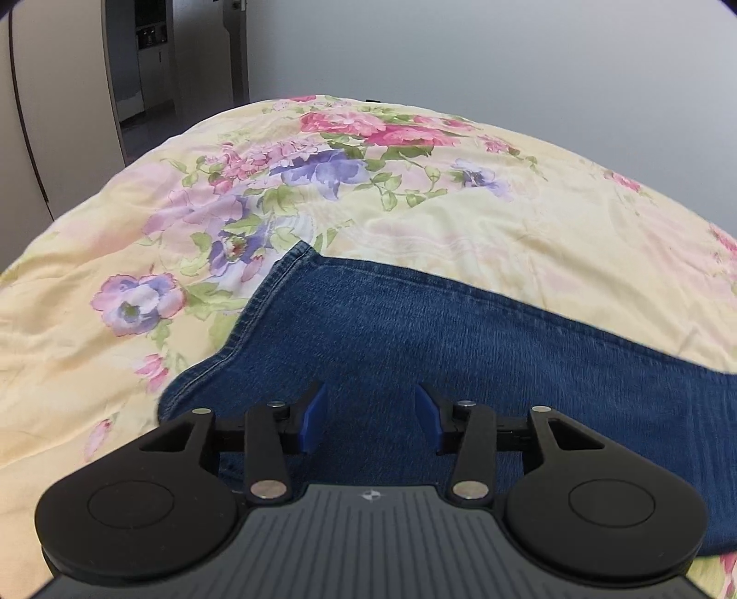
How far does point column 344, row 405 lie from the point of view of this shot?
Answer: 18.3 cm
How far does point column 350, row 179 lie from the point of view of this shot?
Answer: 35.3 cm
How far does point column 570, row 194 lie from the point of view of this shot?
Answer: 41.1 cm
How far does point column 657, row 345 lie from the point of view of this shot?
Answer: 23.8 cm
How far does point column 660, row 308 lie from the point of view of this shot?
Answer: 26.7 cm
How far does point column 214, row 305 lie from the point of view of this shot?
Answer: 24.4 cm
